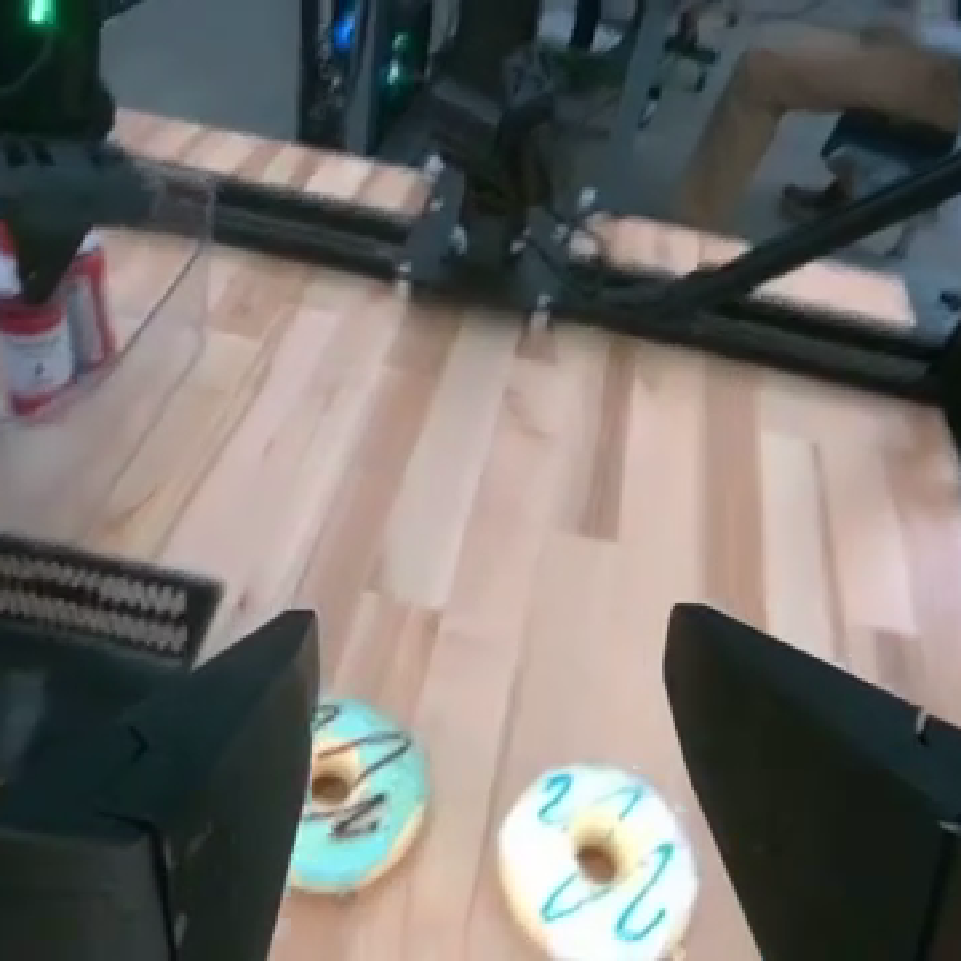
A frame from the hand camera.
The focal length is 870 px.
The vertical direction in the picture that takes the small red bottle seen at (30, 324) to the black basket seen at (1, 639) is down.
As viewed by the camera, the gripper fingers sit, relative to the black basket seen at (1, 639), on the right.
